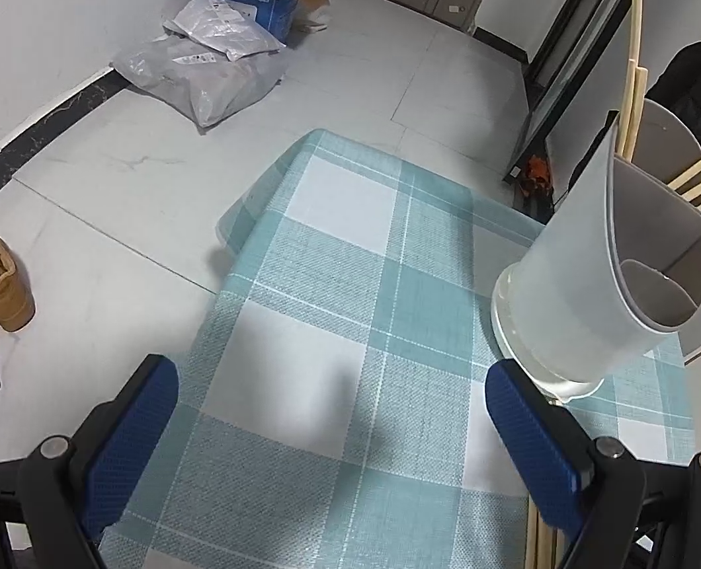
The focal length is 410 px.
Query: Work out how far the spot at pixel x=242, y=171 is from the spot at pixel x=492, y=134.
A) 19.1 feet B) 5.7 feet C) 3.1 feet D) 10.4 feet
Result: C) 3.1 feet
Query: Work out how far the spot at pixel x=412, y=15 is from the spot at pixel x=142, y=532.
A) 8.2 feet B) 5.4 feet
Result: A) 8.2 feet
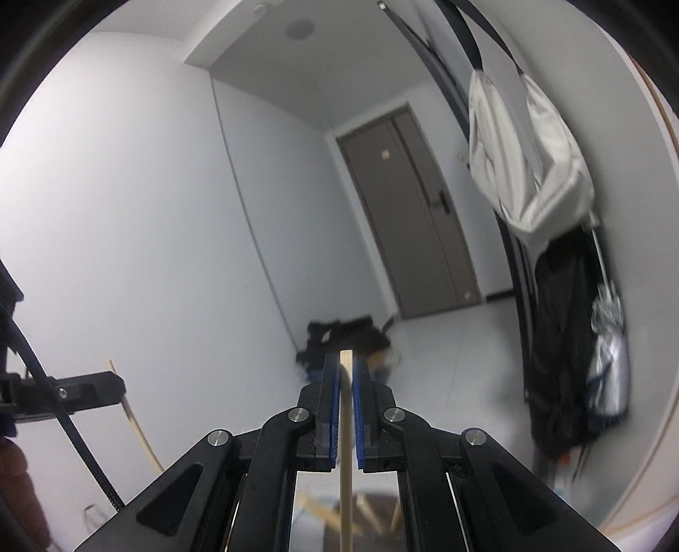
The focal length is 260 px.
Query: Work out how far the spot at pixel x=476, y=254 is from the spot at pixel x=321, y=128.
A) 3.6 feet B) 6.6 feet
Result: B) 6.6 feet
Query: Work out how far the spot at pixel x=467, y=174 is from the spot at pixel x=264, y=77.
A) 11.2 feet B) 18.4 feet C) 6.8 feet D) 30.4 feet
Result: C) 6.8 feet
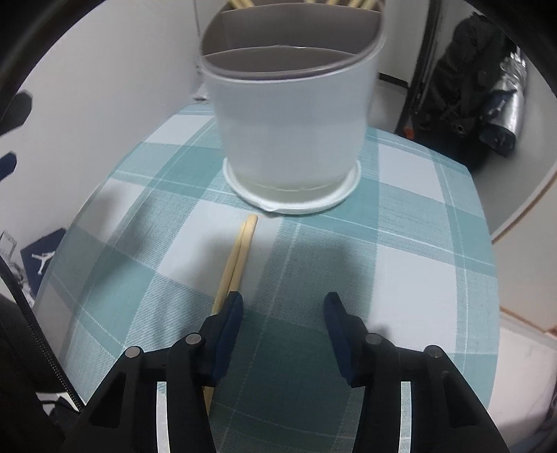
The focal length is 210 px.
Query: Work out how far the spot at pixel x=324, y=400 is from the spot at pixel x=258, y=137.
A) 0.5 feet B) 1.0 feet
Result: A) 0.5 feet
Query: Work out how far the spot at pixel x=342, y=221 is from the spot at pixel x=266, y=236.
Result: 0.2 feet
